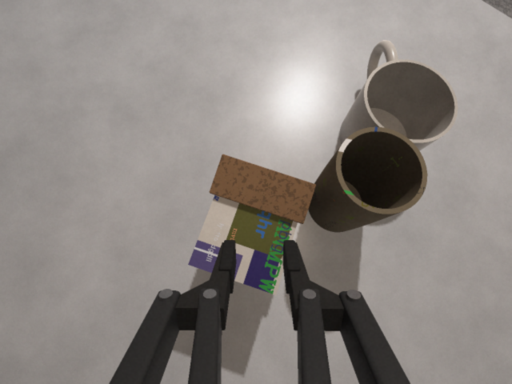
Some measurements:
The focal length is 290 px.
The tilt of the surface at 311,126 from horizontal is 0 degrees.
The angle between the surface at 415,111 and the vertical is 2 degrees.
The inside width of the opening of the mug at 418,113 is 7.4 cm.
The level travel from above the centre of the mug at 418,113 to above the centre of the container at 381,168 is 8.7 cm.
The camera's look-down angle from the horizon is 74 degrees.
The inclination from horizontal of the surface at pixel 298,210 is 12 degrees.
